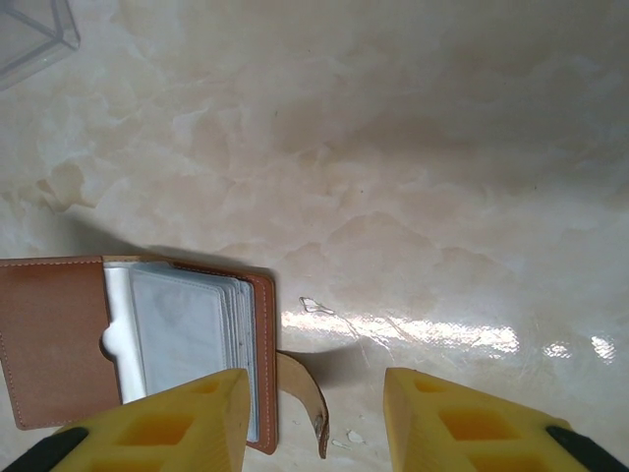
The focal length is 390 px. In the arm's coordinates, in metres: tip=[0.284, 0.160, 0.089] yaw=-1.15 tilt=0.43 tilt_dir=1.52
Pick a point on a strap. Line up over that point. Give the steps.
Strap: at (296, 381)
Going straight down, the gripper lands at: (387, 278)
Gap right in the image ≈ -0.042 m
Gap up in the image ≈ -0.060 m
Image right, in the arm's axes = (cos(yaw), sin(yaw)) = (cos(-1.15), sin(-1.15)) = (0.408, -0.913)
Image up, in the arm's axes = (-sin(yaw), cos(yaw)) = (0.913, 0.408)
Move = gap right × image right + gap up × image up = -0.042 × (0.408, -0.913) + (-0.060) × (0.913, 0.408) = (-0.072, 0.014) m
Goal = tip + move = (0.284, 0.160) + (-0.072, 0.014) = (0.212, 0.174) m
Length of the move = √((-0.072)² + 0.014²) = 0.073 m
Lined up before moving (within 0.02 m)? 0.073 ≥ 0.02, so no
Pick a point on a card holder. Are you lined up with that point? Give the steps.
Card holder: at (57, 304)
Going straight down, the gripper lands at: (387, 278)
Gap right in the image ≈ -0.170 m
Gap up in the image ≈ -0.028 m
Image right, in the arm's axes = (cos(yaw), sin(yaw)) = (cos(-1.15), sin(-1.15)) = (0.408, -0.913)
Image up, in the arm's axes = (-sin(yaw), cos(yaw)) = (0.913, 0.408)
Move = gap right × image right + gap up × image up = -0.170 × (0.408, -0.913) + (-0.028) × (0.913, 0.408) = (-0.095, 0.144) m
Goal = tip + move = (0.284, 0.160) + (-0.095, 0.144) = (0.189, 0.304) m
Length of the move = √((-0.095)² + 0.144²) = 0.173 m
Lined up (within 0.02 m)? 0.173 ≥ 0.02, so no
